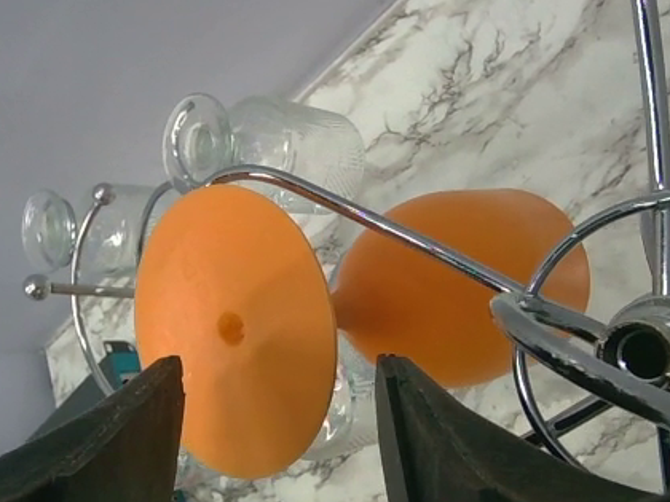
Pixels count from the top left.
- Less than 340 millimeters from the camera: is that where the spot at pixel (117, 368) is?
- no
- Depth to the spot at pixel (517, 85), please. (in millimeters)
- Looks like 482 millimeters.
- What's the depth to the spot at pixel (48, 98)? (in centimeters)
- That's 53.9 centimeters.
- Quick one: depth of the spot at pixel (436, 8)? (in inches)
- Around 21.1 inches.
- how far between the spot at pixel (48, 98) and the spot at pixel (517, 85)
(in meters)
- About 0.389 meters apart.
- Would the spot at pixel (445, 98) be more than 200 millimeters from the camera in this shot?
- yes
